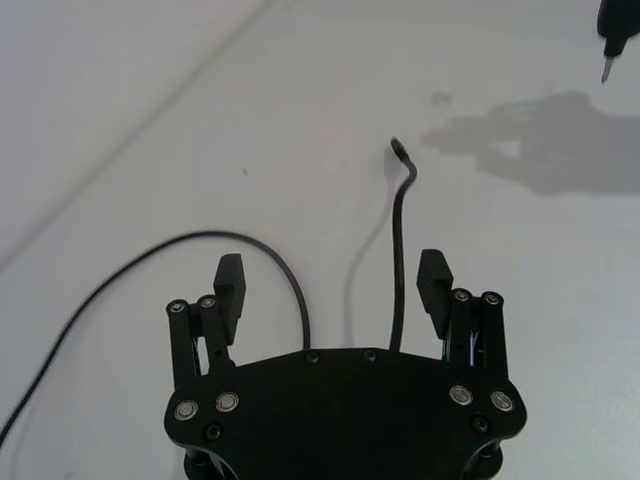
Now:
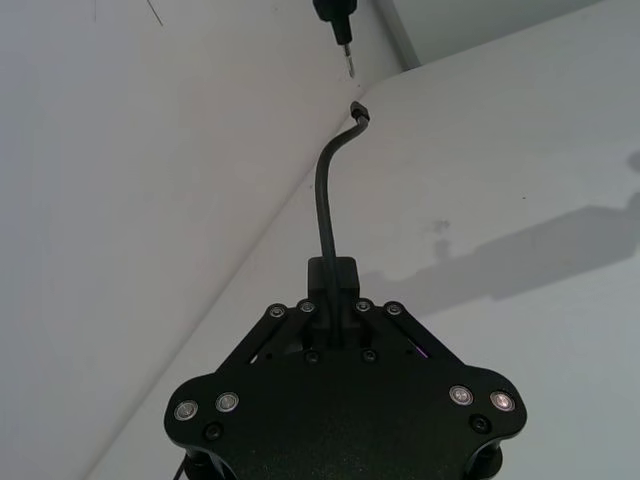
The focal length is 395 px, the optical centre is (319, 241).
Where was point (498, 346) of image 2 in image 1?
[489, 275]
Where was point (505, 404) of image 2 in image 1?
on the gripper
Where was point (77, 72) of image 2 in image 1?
out of view
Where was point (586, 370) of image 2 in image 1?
[576, 322]
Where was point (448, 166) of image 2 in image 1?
[483, 57]
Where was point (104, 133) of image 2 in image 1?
out of view
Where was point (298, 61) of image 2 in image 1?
out of view
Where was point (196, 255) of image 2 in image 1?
[163, 89]
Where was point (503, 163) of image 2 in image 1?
[549, 70]
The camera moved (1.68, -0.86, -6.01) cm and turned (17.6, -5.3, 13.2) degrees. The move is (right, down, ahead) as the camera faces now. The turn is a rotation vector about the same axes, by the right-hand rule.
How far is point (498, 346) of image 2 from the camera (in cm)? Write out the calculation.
Same point in image 1: (489, 275)
Lens distortion: small
Without the rotation = (489, 275) rotated by (-17.6, 5.3, -13.2) degrees = (565, 358)
Parallax in x = 565 - 498 = 67 px
Pixels from centre = 565 - 319 = 246 px
Depth = (focal length * move right - pixels from centre * move ahead) / parallax = (395 * 1.68 - 246 * (-6.01)) / 67 = (663.6 - (-1478.46)) / 67 = 2142.06 / 67 = 32.0 cm
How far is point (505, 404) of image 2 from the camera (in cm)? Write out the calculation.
Same point in image 1: it moves with the camera, so can't triangulate
Depth ≈ 10.9 cm
